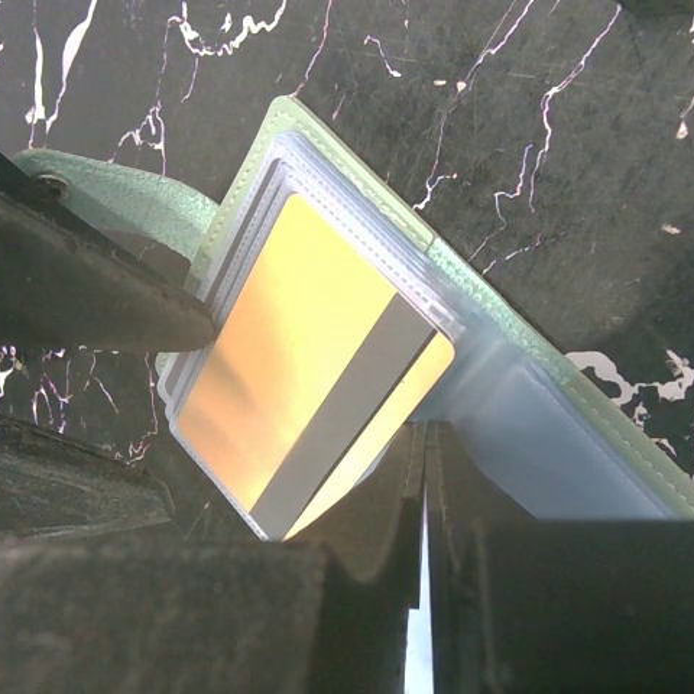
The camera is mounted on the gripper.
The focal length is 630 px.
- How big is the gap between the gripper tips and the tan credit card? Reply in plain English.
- 25 mm away.
